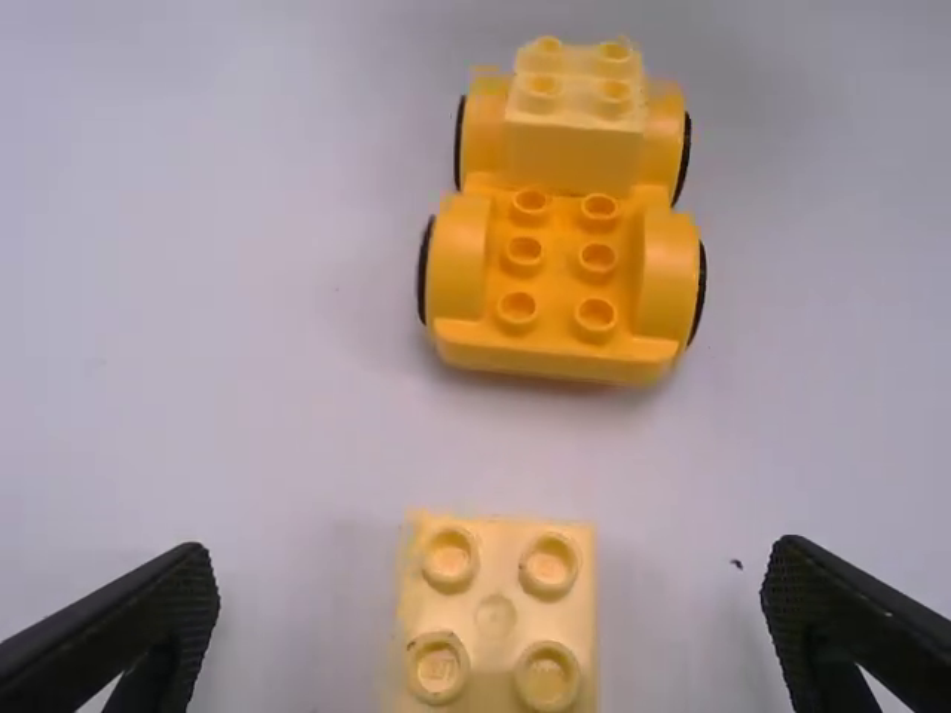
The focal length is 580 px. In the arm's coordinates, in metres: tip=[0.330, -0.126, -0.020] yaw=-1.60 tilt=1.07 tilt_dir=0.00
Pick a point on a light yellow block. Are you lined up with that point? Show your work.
Light yellow block: at (497, 637)
Spot straight below the gripper: (491, 572)
Gap right in the picture ≈ 0.001 m
Gap up in the picture ≈ -0.010 m
Picture right, in the arm's axes = (cos(yaw), sin(yaw)) = (cos(-1.60), sin(-1.60)) = (-0.029, -1.000)
Picture up, in the arm's axes = (-sin(yaw), cos(yaw)) = (1.000, -0.029)
Move = gap right × picture right + gap up × picture up = 0.001 × (-0.029, -1.000) + (-0.010) × (1.000, -0.029) = (-0.010, -0.001) m
Target = tip + move = (0.330, -0.126) + (-0.010, -0.001) = (0.320, -0.127) m
Length of the move = √((-0.010)² + (-0.001)²) = 0.010 m
Lined up (within 0.02 m)? 0.010 < 0.02, so yes
